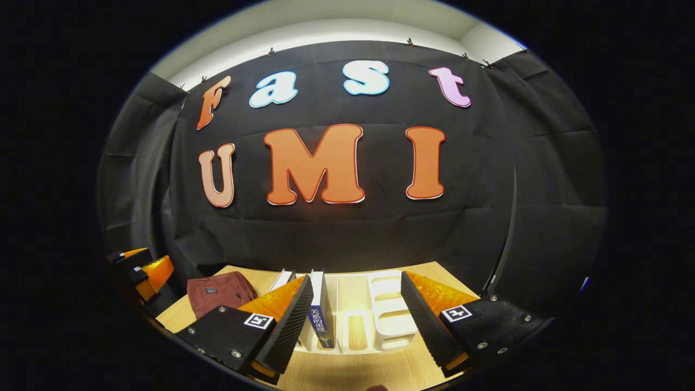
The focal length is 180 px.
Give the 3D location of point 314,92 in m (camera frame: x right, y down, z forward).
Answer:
(-0.134, -0.484, 0.560)

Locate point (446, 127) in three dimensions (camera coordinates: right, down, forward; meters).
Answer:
(0.417, -0.348, 0.597)

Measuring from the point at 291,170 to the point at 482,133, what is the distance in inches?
35.43

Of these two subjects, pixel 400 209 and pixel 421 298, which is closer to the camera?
pixel 421 298

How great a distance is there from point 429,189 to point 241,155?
780mm

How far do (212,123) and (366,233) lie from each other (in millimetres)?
920

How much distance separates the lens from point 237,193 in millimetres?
627

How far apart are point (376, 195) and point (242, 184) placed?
545 mm

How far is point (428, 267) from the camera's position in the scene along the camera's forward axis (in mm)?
741

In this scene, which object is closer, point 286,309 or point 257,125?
point 286,309

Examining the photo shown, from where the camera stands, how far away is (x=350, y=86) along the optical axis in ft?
1.82

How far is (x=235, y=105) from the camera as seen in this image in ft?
1.81

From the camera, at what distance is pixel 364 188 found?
64.0cm

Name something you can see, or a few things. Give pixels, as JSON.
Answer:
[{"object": "white bookshelf", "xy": [388, 313]}]

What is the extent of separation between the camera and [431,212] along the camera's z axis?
0.68 metres

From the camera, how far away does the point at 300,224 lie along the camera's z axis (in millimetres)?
672

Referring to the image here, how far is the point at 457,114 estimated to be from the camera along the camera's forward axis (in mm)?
583

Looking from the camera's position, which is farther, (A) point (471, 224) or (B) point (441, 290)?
(A) point (471, 224)
